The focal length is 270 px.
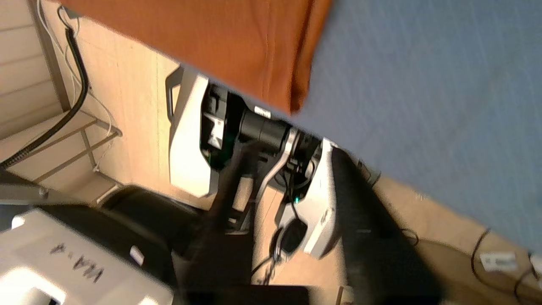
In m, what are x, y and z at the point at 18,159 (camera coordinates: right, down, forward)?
(-1.115, 0.025, 1.177)

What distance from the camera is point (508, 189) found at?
17.3cm

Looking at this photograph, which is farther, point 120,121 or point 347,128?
point 120,121

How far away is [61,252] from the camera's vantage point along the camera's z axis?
10.30 inches

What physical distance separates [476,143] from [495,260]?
77.1cm

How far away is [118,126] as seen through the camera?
4.233ft

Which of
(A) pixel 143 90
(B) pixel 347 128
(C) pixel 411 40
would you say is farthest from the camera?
(A) pixel 143 90

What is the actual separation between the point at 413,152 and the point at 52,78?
1.576m

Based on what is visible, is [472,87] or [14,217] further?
[14,217]

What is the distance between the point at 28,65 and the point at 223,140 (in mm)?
1033

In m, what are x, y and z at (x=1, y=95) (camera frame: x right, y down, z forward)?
(-1.120, -0.243, 1.110)

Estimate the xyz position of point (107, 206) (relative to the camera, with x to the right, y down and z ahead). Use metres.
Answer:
(-0.222, 0.071, 0.363)

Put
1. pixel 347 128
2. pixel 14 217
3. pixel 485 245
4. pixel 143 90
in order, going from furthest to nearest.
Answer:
pixel 143 90 → pixel 485 245 → pixel 14 217 → pixel 347 128

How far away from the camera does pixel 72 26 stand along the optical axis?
1.084 meters

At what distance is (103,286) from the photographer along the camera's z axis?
9.76 inches

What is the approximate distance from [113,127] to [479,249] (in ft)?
4.984

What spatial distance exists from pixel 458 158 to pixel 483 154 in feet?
0.043

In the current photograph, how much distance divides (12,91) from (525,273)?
189.0cm

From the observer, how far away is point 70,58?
1.179 meters

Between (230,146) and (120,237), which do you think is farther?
(230,146)

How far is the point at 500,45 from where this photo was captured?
12.5cm

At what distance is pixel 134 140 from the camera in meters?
1.299

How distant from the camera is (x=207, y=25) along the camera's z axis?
18.0 cm
